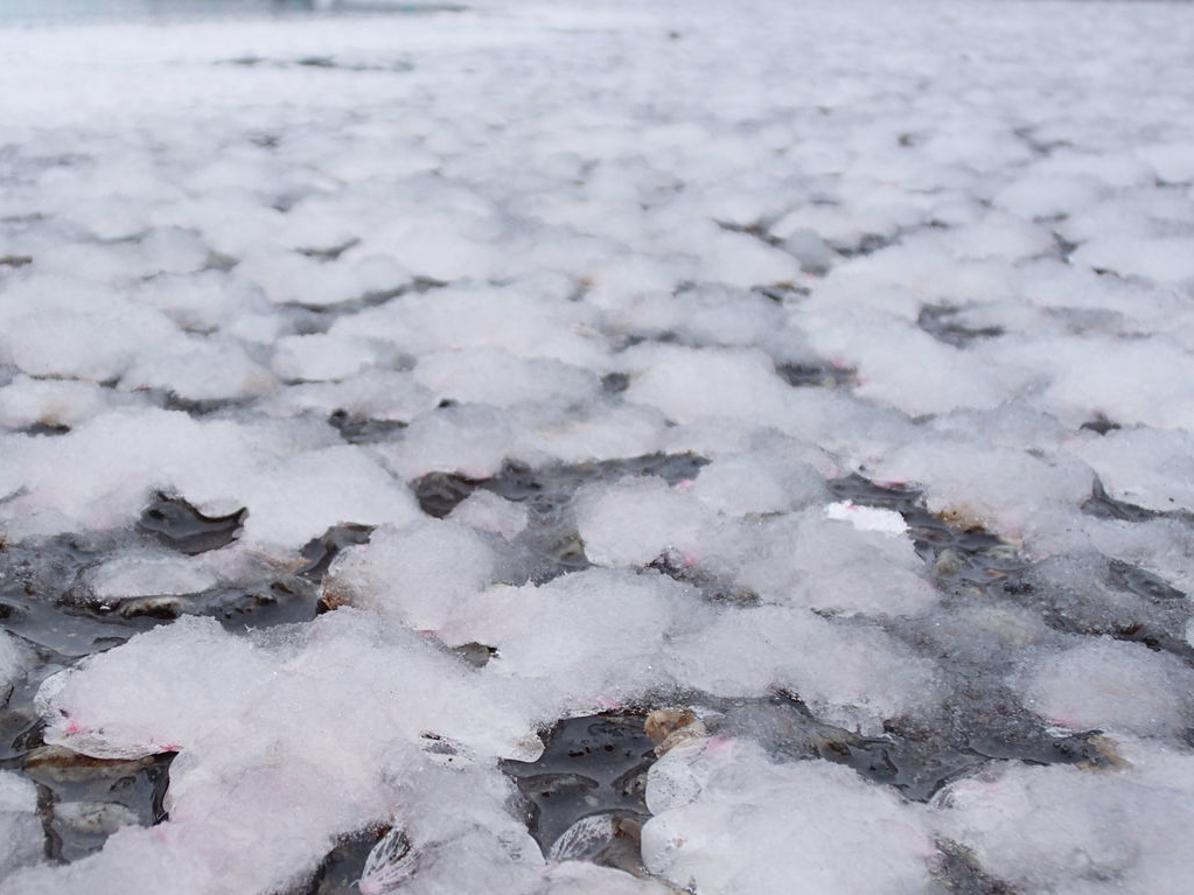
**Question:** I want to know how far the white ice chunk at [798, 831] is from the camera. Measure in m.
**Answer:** 0.365 meters

